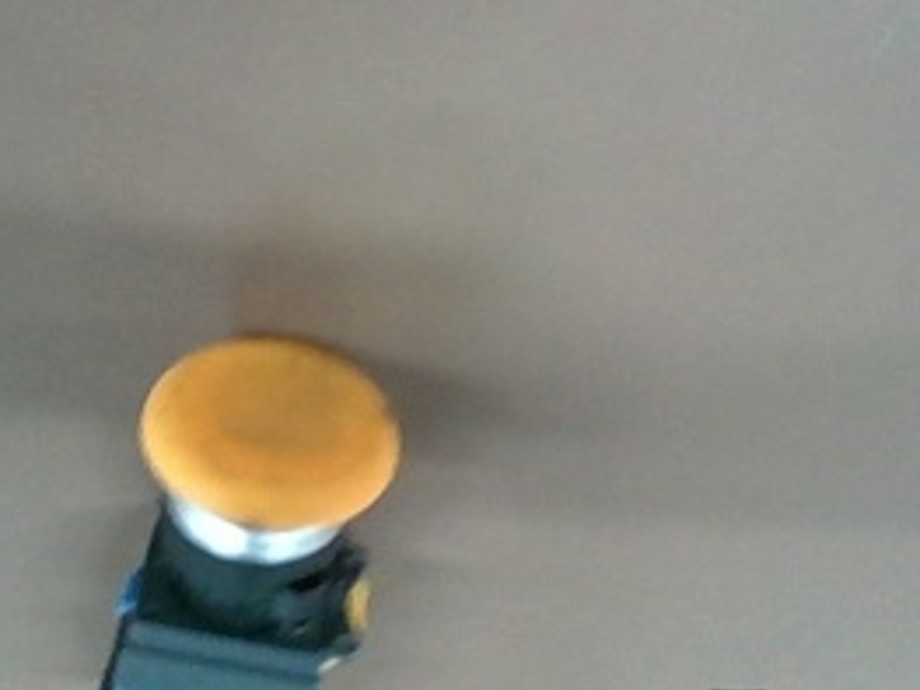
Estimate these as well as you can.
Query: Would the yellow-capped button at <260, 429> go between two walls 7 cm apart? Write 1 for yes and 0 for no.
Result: 1
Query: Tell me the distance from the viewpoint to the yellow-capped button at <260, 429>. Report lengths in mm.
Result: 200
